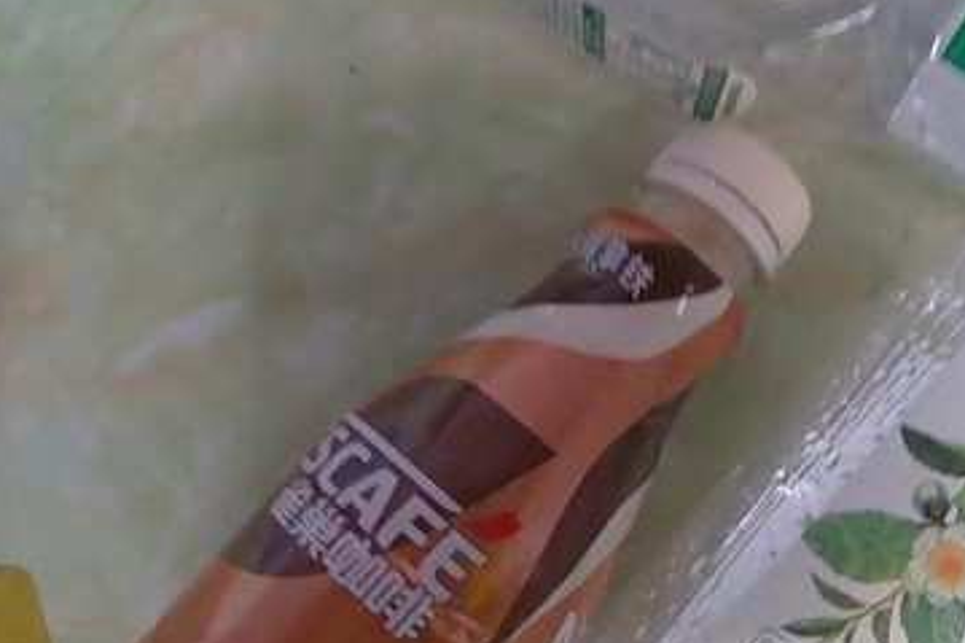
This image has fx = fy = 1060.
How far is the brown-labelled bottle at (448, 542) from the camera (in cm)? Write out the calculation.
Actual size ≈ 4.9 cm
Edge pixels: (328, 436), (554, 636)
Apparent size = sqrt((554 - 328)^2 + (636 - 436)^2) = 302 px
Depth = focal length * actual size / apparent size = 1060 * 4.9 / 302 = 17.2 cm
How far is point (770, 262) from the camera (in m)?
0.204
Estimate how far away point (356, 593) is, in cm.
16.0
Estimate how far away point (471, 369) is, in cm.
17.9
